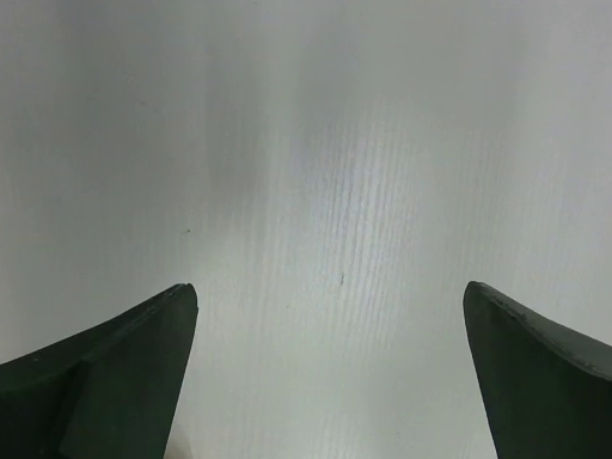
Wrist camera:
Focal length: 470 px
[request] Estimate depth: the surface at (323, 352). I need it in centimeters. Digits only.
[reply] 26.2
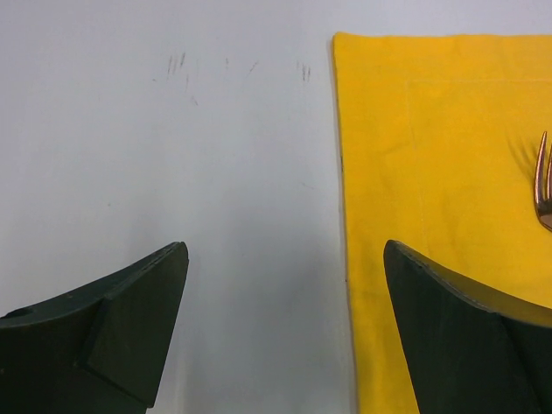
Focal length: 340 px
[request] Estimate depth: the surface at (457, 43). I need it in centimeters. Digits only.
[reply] 24.9
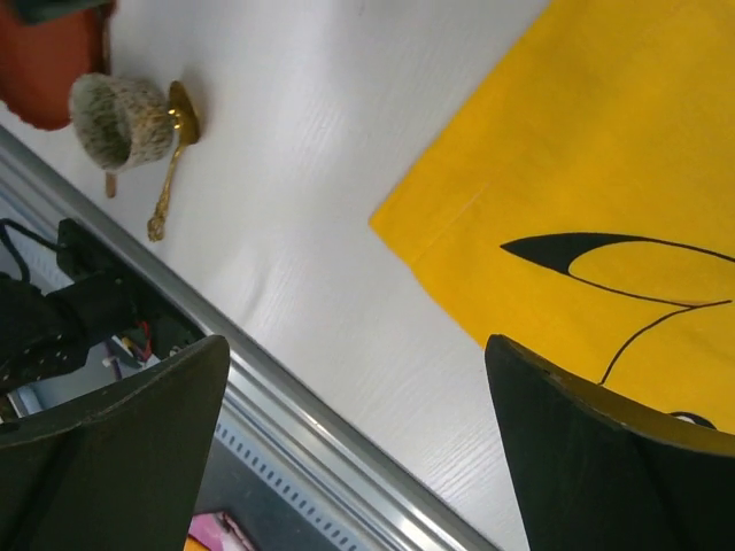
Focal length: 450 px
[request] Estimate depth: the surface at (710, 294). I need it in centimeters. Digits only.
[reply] 22.5
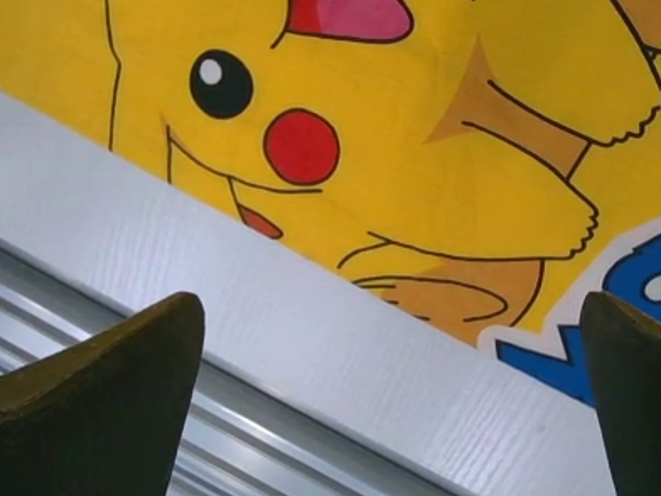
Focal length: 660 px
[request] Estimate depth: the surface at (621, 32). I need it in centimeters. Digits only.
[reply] 21.6
